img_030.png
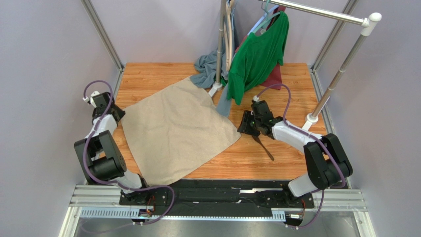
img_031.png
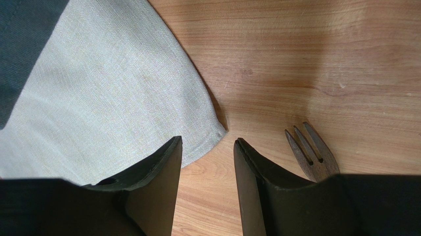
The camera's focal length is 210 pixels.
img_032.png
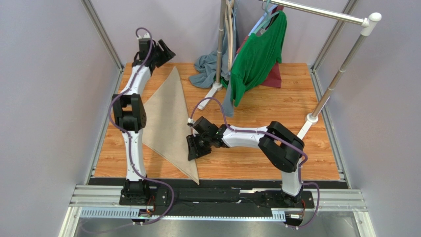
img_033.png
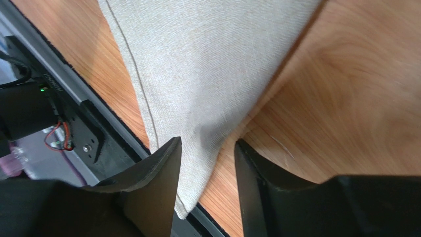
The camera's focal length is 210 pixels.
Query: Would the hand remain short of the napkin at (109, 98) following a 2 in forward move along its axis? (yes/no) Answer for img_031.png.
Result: yes
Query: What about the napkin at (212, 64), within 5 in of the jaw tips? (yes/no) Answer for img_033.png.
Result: yes
